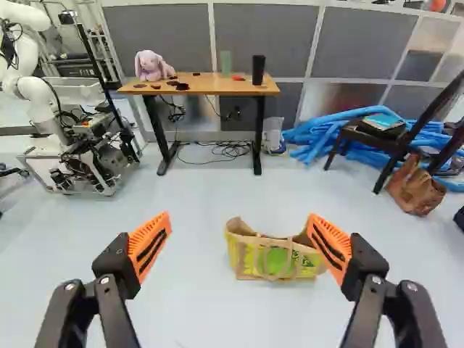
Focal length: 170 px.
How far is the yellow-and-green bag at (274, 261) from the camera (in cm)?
84.3
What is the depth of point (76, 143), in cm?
109.6
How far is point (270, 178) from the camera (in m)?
1.524
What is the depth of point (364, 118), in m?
1.312
